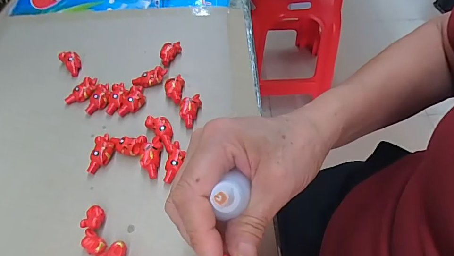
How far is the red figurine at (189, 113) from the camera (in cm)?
31.6
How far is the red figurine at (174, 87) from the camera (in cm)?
33.0
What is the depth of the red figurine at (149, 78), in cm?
34.1
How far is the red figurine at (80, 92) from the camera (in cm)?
33.2
